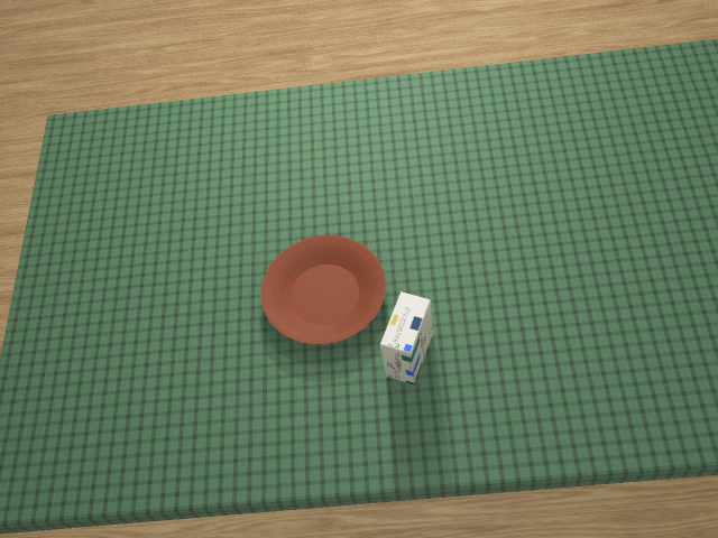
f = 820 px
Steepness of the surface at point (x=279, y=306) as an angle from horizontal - 27°
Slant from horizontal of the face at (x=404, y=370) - 90°
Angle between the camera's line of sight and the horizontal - 58°
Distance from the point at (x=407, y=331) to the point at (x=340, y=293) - 14.7cm
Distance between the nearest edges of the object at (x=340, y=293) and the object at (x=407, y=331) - 3.1cm
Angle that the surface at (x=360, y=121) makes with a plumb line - 90°
